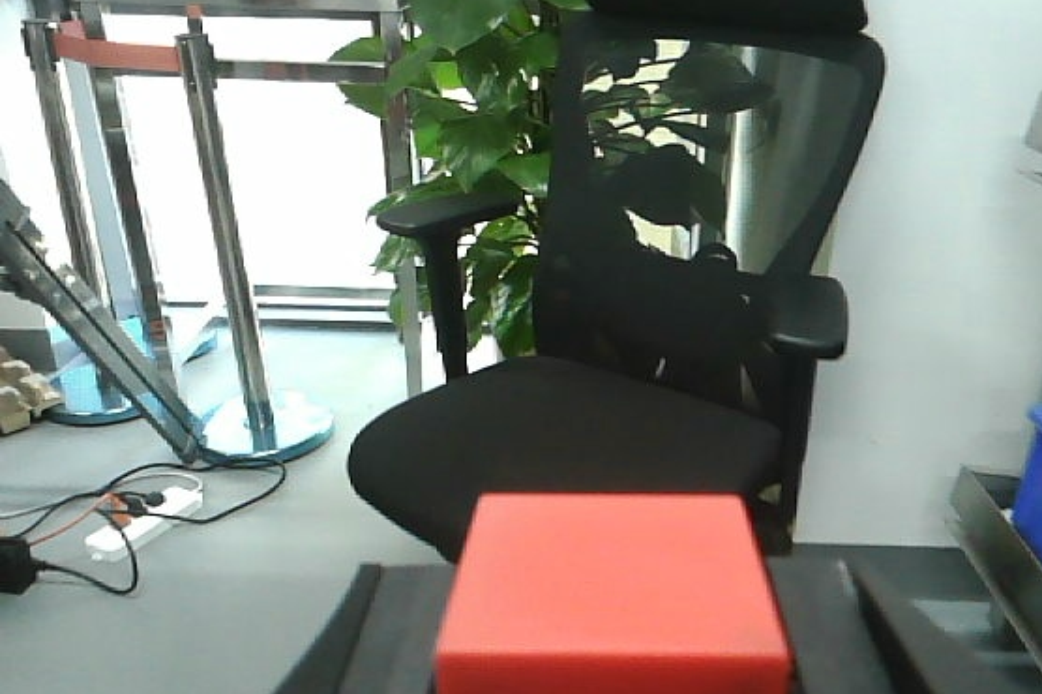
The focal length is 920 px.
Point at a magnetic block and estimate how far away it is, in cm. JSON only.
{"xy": [613, 664], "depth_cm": 7.9}
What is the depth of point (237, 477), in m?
1.937
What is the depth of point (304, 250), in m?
2.592
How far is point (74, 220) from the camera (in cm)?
201.0
